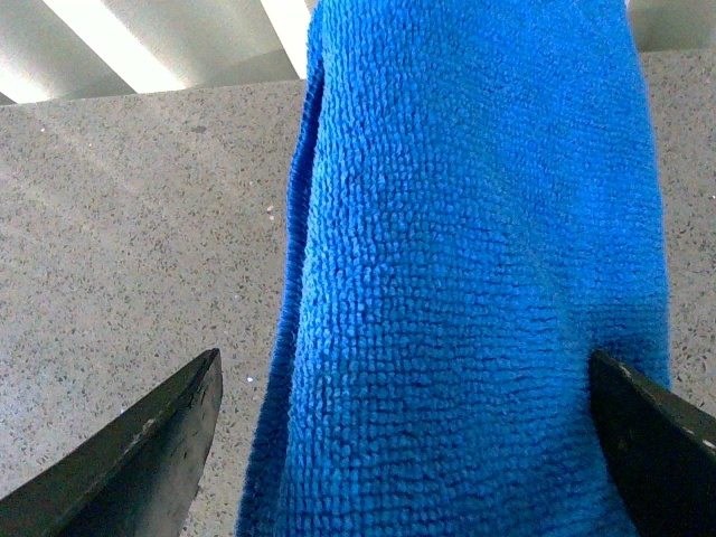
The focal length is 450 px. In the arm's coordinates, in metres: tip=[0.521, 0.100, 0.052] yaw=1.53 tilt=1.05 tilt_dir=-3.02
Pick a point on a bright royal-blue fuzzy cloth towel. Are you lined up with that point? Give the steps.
Bright royal-blue fuzzy cloth towel: at (476, 234)
Going straight down, the gripper lands at: (396, 369)
Offset right in the picture ~ 0.020 m
Offset up in the picture ~ 0.018 m
Picture right, in the arm's axes = (cos(yaw), sin(yaw)) = (cos(1.53), sin(1.53)) = (0.041, 0.999)
Picture up, in the arm's axes = (-sin(yaw), cos(yaw)) = (-0.999, 0.041)
Move = offset right * picture right + offset up * picture up = 0.020 * (0.041, 0.999) + 0.018 * (-0.999, 0.041) = (-0.017, 0.021) m
New position = tip + move = (0.521, 0.100) + (-0.017, 0.021) = (0.504, 0.121) m
Length of the move = sqrt((-0.017)**2 + 0.021**2) = 0.027 m
Lined up (within 0.02 m)? 0.027 >= 0.02, so no
